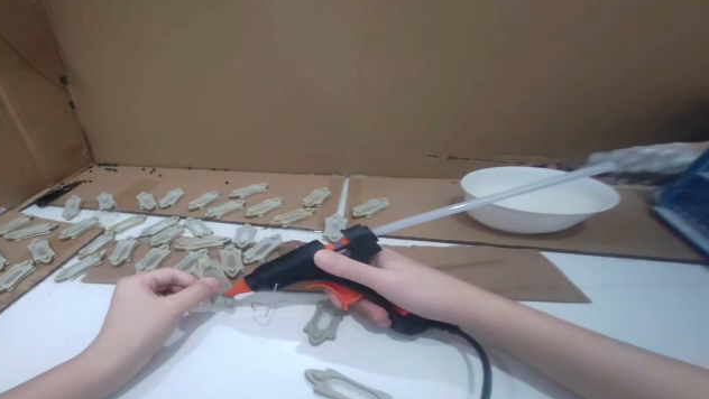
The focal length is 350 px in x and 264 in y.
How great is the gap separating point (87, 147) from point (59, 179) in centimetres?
10.4

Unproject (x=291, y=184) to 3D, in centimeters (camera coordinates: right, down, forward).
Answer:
(-8.5, -2.9, 51.7)

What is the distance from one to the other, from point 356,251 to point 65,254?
310 mm

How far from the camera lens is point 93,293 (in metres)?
0.266

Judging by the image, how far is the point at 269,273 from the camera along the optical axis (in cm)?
25.9

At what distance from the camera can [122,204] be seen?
1.383ft

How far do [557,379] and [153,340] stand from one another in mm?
237

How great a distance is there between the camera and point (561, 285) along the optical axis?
37.6 cm

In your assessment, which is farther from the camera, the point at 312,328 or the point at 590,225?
the point at 590,225

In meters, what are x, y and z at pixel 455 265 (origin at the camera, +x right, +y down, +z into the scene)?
(0.089, 0.086, 0.391)

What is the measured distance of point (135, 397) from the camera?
0.596ft

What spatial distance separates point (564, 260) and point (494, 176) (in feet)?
0.398

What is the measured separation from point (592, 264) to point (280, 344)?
294mm

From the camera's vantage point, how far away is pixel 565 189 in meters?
0.430

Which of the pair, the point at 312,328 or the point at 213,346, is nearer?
the point at 213,346

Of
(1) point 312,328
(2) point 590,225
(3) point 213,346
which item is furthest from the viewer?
(2) point 590,225

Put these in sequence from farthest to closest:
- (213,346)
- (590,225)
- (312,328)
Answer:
(590,225) > (312,328) > (213,346)

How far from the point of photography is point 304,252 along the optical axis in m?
0.268

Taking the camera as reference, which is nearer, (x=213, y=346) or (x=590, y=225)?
(x=213, y=346)

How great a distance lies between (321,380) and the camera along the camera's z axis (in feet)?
0.746

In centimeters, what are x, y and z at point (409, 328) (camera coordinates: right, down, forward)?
(3.9, 12.1, 27.0)

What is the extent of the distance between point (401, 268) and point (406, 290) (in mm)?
21

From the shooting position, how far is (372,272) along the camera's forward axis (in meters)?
0.252
